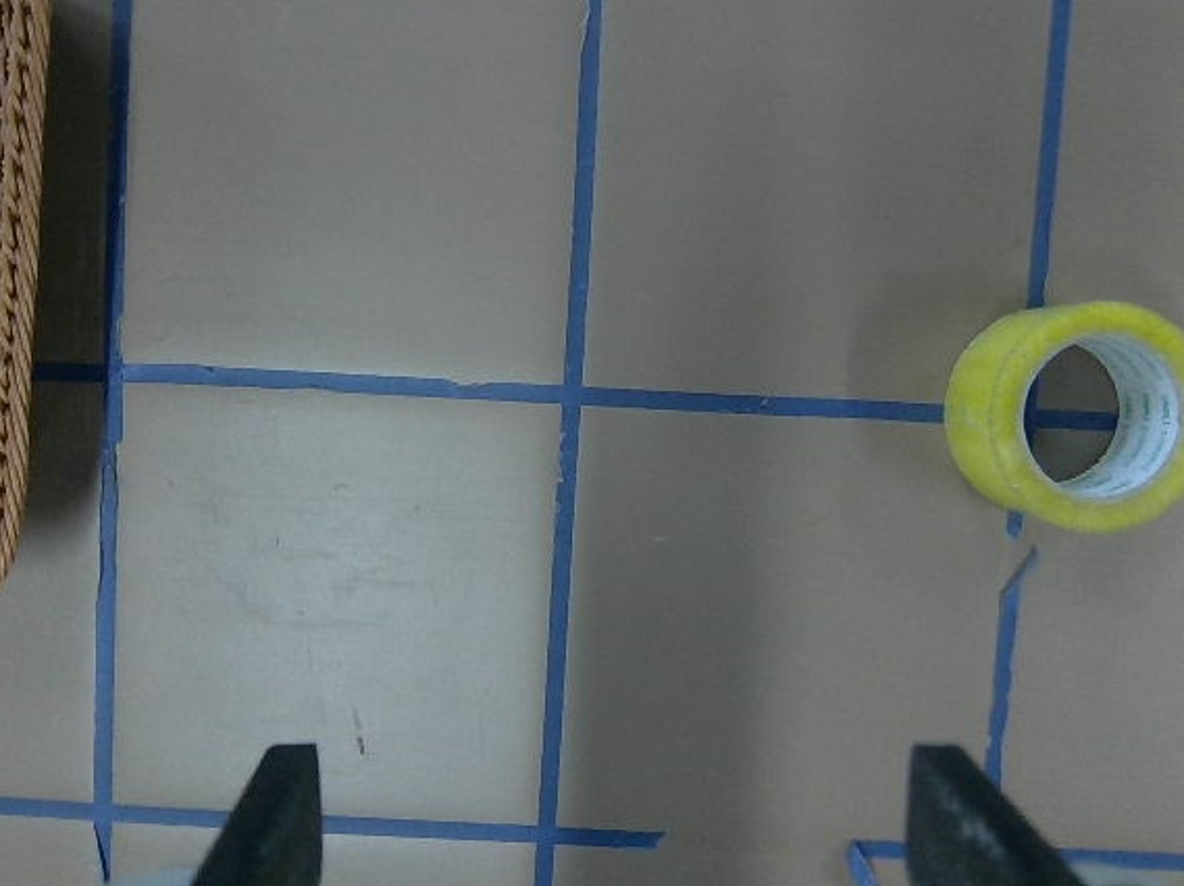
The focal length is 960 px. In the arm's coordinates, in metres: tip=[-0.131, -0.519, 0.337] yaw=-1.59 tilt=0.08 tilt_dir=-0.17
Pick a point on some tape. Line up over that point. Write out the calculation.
Tape: pixel (1139, 479)
Where the gripper would land: (553, 508)
Error right in the picture ≈ 0.287 m
Error up in the picture ≈ 0.012 m
Picture right, in the arm's axes = (cos(yaw), sin(yaw)) = (cos(-1.59), sin(-1.59)) = (-0.019, -1.000)
Picture up, in the arm's axes = (-sin(yaw), cos(yaw)) = (1.000, -0.019)
Move = error right × picture right + error up × picture up = 0.287 × (-0.019, -1.000) + 0.012 × (1.000, -0.019) = (0.007, -0.287) m
Goal = tip + move = (-0.131, -0.519) + (0.007, -0.287) = (-0.124, -0.806) m
Length of the move = √(0.007² + (-0.287)²) = 0.287 m
Lined up to begin with (within 0.02 m)? 0.287 ≥ 0.02, so no
